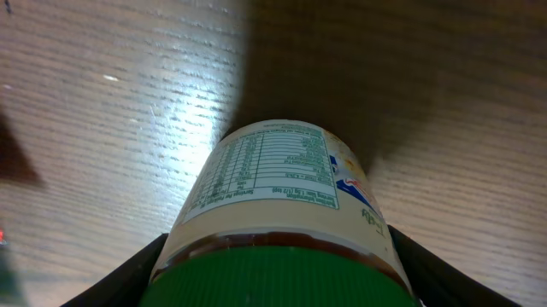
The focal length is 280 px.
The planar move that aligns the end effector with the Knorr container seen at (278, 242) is 2mm to the right and 30mm up.
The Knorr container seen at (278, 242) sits 58mm from the camera.
